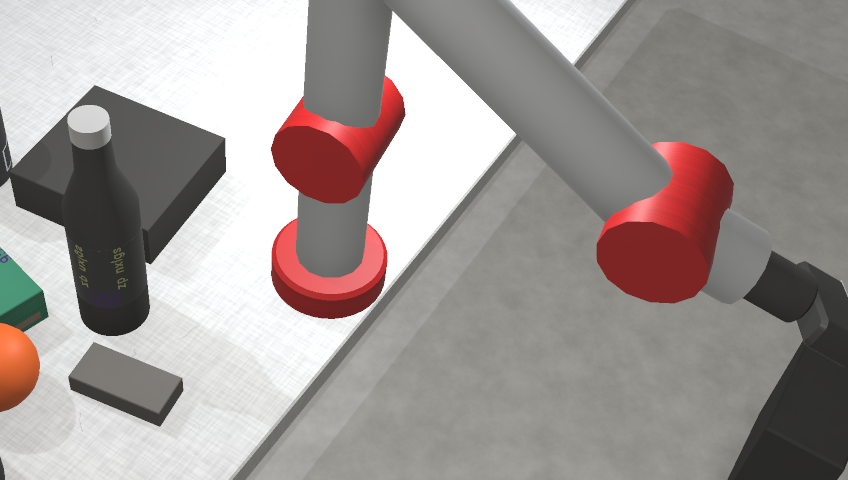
Quick one: how much further out is the spot at (326, 425) than the box located at (145, 156)? around 962 millimetres
Of the spot at (769, 423) and the block located at (126, 384), which lies nearer to the camera? the block located at (126, 384)
How far into the scene is the spot at (616, 329), counting from the camera? around 2280 millimetres
What's the camera's distance to the bottle located at (103, 230)? around 929 millimetres
Tell me: the spot at (20, 318) or the spot at (622, 416), which is nearer the camera? the spot at (20, 318)
Checking: how far is the bottle located at (103, 230) from the block located at (126, 384)? around 135 millimetres
